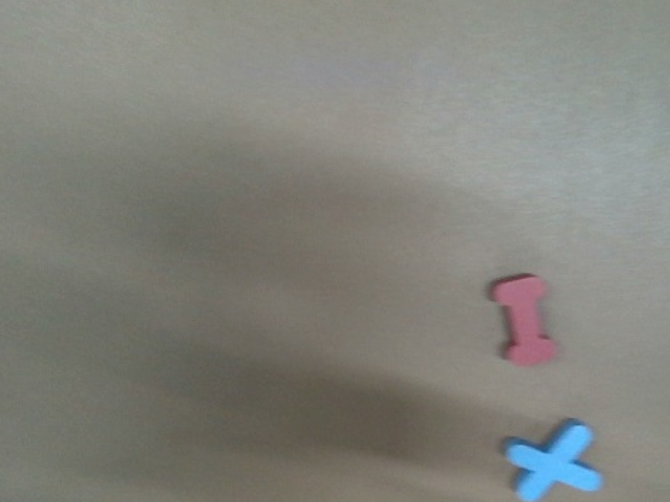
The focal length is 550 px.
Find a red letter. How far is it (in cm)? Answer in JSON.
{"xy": [524, 320], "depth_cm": 19.4}
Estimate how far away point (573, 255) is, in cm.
19.3
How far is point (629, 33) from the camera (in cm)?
17.4
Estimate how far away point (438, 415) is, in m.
0.21
